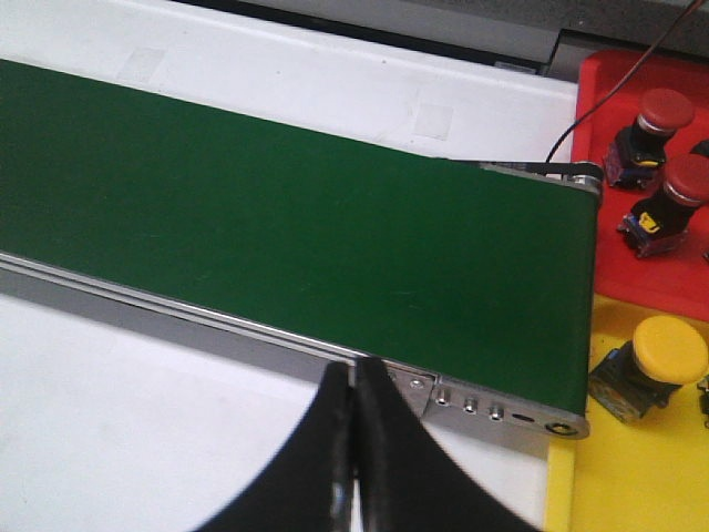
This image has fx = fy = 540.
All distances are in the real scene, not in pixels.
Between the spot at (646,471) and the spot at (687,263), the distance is 0.161 m.
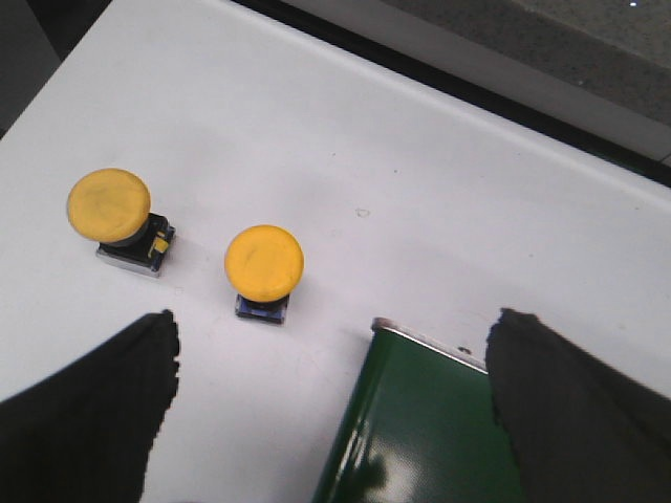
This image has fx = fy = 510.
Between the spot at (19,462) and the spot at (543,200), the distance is 0.351 m.
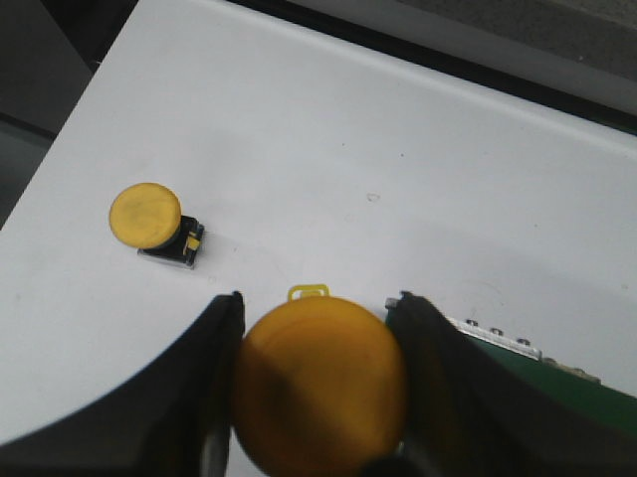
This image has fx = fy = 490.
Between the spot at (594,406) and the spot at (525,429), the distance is 0.216 m.
